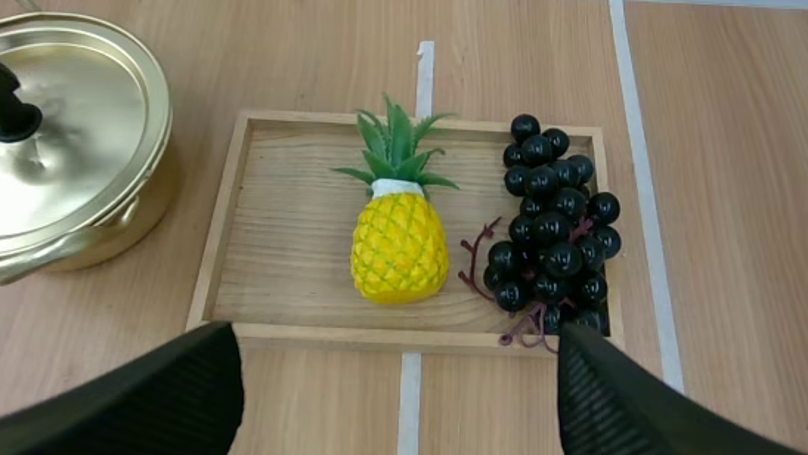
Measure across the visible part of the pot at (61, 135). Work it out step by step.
Real span: about 16.4 cm
Edges: (83, 15), (83, 268)
Apparent span = 268 - 15 = 253 px
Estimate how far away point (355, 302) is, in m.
0.363
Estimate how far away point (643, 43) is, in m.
0.485
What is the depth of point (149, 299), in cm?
36.6
